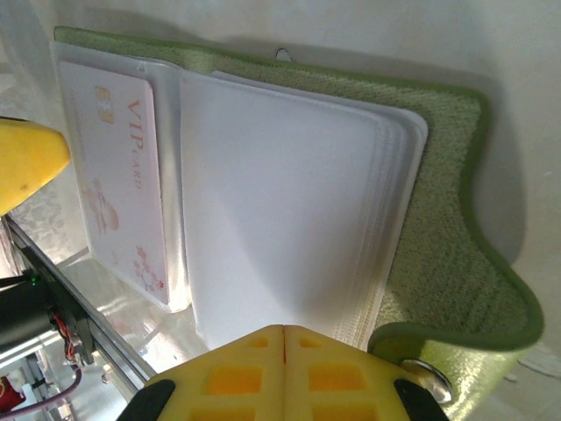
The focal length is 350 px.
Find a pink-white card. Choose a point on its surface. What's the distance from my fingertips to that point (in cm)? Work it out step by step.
Where the fingertips would meet: at (282, 344), depth ≈ 9.3 cm
Pink-white card: at (110, 105), depth ≈ 11.3 cm
Ahead = object depth - fingertip depth = 11.3 - 9.3 = 2.0 cm
Right of the fingertips ≈ -5.7 cm
Down from the fingertips ≈ -7.1 cm
Total distance = √(ahead² + right² + down²) = √(2.0² + (-5.7)² + (-7.1)²) = 9.3 cm
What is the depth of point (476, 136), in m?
0.061
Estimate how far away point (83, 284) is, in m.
0.301
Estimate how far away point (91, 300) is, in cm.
29.8
